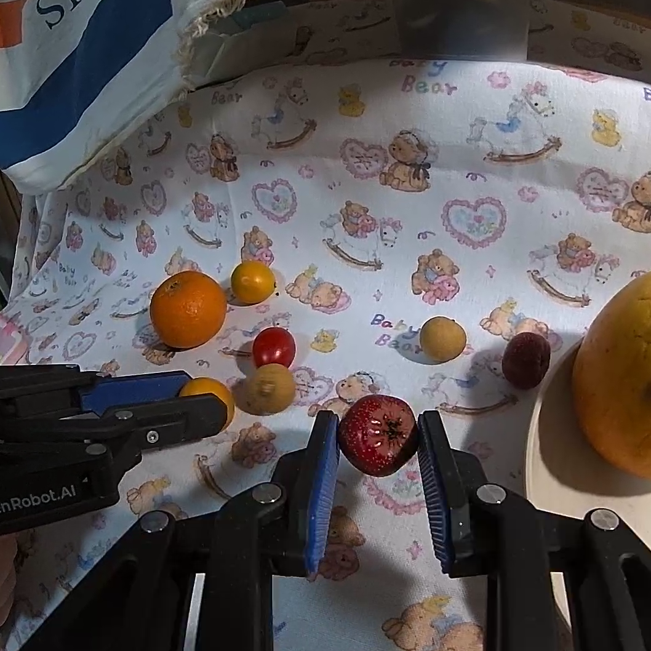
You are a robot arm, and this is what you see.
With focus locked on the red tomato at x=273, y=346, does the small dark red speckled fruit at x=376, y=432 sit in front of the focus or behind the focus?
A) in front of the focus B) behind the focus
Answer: A) in front of the focus
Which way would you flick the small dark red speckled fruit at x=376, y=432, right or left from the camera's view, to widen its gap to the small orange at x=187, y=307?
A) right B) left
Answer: A) right
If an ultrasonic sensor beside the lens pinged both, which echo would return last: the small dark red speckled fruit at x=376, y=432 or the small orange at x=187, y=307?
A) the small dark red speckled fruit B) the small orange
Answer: B) the small orange
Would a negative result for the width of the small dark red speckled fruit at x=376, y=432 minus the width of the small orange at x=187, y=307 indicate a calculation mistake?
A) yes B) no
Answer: B) no
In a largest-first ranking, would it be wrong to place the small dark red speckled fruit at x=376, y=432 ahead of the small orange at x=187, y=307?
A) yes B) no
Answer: A) yes
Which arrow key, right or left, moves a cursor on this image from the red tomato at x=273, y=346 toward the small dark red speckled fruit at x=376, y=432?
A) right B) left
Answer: A) right
